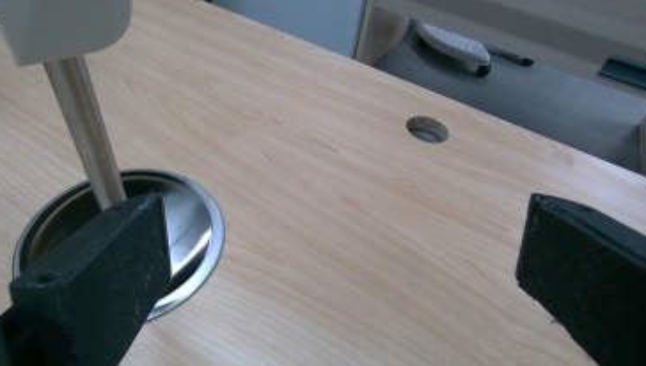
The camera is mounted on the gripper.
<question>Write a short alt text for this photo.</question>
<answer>A wrist-camera view of a wood-grain table with a shiny metal bowl between dark gripper fingers and a round hole in the tabletop.</answer>
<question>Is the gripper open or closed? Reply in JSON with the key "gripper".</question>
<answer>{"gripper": "open"}</answer>
<question>what depth is the pole at <89, 134> at
Use centimetres. Reply in plain English.</question>
<answer>21.1 cm, roughly.</answer>
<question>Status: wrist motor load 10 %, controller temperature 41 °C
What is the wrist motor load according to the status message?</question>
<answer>The wrist motor load is 10 %.</answer>
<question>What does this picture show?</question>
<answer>It shows a light wooden desk seen from above, with a round metal bowl on the left, a metal rod reaching into it, and two black gripper fingers at the edges.</answer>
